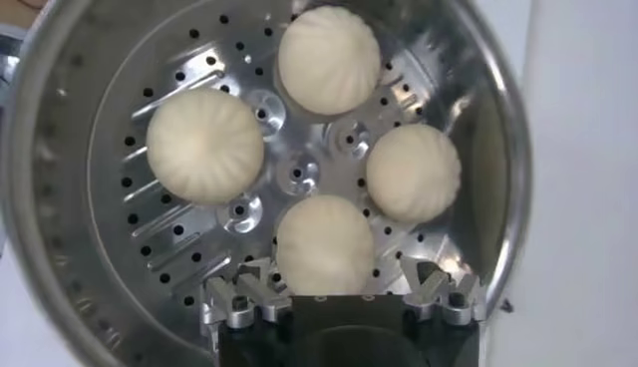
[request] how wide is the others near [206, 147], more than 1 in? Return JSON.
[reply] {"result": true}
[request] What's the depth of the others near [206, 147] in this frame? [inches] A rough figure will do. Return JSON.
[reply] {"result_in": 8}
